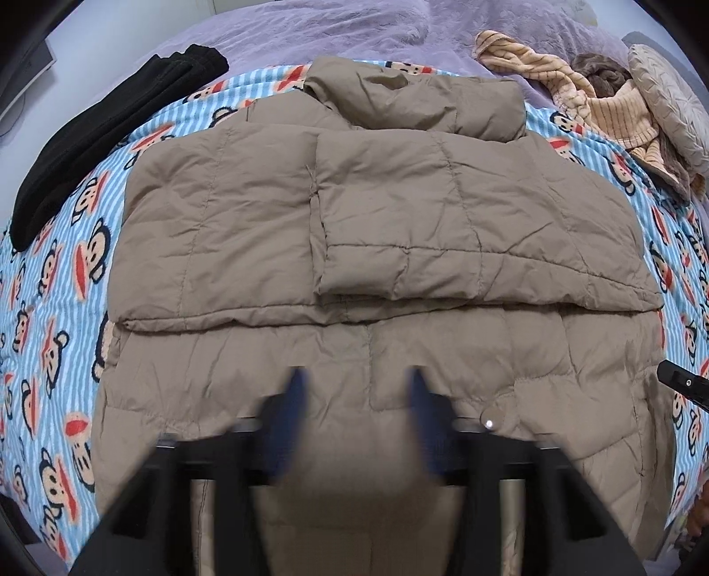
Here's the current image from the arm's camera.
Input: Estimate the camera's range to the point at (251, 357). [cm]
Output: roughly 14.2cm
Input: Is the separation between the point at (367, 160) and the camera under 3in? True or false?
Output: false
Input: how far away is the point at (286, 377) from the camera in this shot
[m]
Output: roughly 0.140m
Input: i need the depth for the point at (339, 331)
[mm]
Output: roughly 156mm
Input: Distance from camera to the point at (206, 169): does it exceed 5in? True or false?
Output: true
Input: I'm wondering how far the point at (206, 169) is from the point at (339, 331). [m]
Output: roughly 0.156m
